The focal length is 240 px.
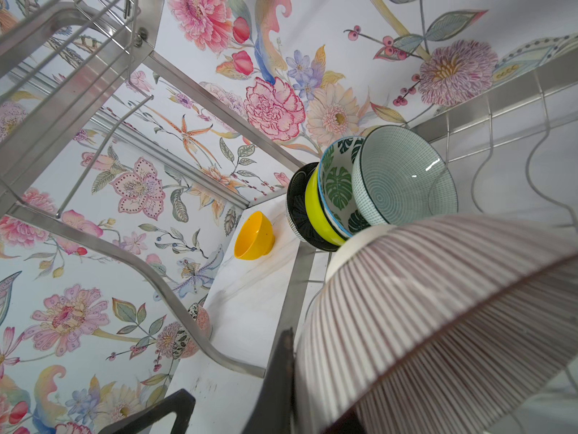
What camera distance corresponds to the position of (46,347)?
0.62m

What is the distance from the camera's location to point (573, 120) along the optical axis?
0.596ft

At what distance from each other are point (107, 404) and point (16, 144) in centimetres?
74.2

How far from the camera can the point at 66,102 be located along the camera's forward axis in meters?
0.22

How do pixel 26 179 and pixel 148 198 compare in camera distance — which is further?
pixel 148 198

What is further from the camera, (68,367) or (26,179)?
(68,367)

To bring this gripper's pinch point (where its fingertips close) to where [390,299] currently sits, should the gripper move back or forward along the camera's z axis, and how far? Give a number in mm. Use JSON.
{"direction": "back", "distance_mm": 43}

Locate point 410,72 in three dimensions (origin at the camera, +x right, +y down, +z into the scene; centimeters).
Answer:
(17.2, -19.1, 32.6)

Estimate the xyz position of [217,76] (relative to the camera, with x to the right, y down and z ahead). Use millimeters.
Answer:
(-136, -253, 461)

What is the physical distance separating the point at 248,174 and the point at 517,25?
623mm

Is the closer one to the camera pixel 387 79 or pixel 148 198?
pixel 387 79

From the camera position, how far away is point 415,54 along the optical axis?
1.003 ft

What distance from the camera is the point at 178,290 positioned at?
79.2 cm

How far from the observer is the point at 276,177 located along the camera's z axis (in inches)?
27.32

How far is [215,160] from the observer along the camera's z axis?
2.421 ft

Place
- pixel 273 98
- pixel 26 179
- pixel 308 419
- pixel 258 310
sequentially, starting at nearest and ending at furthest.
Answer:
pixel 308 419, pixel 26 179, pixel 273 98, pixel 258 310

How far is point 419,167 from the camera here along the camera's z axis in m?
0.25

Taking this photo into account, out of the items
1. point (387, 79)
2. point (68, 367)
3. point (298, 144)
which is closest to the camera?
point (387, 79)

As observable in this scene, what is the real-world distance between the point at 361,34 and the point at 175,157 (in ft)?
2.20

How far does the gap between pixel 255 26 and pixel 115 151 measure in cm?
60.5

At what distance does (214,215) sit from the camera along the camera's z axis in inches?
34.36

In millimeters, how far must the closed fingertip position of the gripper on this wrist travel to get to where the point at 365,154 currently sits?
171

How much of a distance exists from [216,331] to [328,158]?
51.7cm

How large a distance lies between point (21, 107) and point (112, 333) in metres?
0.59

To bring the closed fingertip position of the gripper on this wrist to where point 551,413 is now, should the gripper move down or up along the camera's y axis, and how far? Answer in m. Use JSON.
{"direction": "down", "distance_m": 0.072}

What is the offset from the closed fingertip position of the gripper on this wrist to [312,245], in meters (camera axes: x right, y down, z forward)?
(0.025, -0.016, 0.190)

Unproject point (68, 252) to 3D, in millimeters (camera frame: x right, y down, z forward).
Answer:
(-569, 85, 662)
